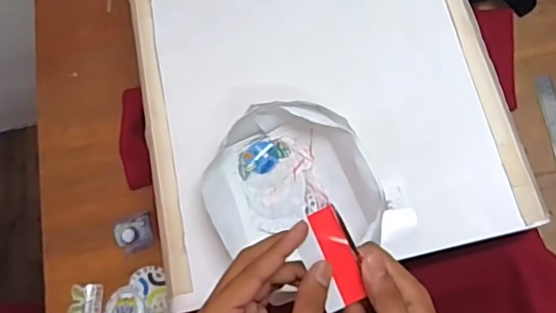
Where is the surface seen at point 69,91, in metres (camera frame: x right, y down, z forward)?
(-0.308, -0.100, 0.828)

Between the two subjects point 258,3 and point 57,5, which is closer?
point 258,3

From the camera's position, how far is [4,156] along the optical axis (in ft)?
5.628

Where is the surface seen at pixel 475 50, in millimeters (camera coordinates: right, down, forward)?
(228, -122, 607)

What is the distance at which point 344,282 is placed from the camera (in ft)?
1.311

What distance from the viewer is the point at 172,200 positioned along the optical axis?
60.6 cm

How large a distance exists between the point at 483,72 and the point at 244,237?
12.60 inches

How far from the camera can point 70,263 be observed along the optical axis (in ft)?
2.452

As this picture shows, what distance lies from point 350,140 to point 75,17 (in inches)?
21.92

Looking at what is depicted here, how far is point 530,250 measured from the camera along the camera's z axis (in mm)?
630

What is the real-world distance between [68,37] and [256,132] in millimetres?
441

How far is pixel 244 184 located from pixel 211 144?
2.33 inches

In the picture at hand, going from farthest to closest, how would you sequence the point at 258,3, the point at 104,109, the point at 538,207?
the point at 104,109, the point at 258,3, the point at 538,207

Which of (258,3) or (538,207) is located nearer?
(538,207)

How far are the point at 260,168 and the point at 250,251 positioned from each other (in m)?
0.207

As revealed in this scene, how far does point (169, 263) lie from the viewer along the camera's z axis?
593 mm

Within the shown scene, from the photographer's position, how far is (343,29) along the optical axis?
63.1 centimetres

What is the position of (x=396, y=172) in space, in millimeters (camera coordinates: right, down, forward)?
(127, 16, 580)

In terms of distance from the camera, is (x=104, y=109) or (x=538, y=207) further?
(x=104, y=109)

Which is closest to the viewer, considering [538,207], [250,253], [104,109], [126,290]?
[250,253]

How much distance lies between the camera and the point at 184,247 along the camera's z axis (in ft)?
1.939

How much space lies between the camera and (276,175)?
0.592 m

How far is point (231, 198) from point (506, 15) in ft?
1.664
